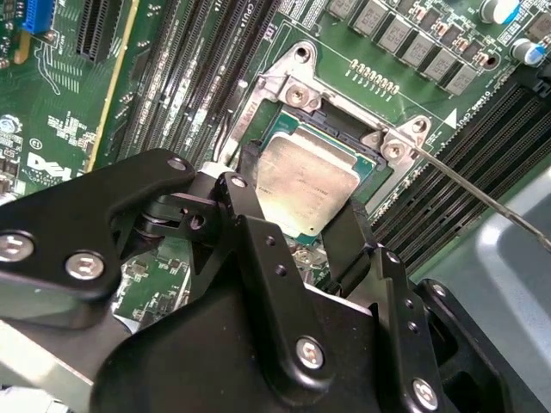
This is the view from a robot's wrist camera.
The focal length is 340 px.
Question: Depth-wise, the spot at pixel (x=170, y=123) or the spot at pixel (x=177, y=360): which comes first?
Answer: spot at pixel (x=177, y=360)

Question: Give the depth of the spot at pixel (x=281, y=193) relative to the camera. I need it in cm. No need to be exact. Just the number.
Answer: 15

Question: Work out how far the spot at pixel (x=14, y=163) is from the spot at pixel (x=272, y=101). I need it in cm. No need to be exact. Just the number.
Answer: 12

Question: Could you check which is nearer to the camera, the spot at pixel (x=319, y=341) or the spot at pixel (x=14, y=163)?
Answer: spot at pixel (x=319, y=341)

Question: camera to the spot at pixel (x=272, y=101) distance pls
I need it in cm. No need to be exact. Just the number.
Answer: 13

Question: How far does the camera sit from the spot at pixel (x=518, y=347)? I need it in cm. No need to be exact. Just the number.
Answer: 13

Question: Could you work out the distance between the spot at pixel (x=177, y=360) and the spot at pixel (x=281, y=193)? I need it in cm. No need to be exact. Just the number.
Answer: 10

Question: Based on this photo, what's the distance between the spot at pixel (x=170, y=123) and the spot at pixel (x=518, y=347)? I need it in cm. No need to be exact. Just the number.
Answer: 16

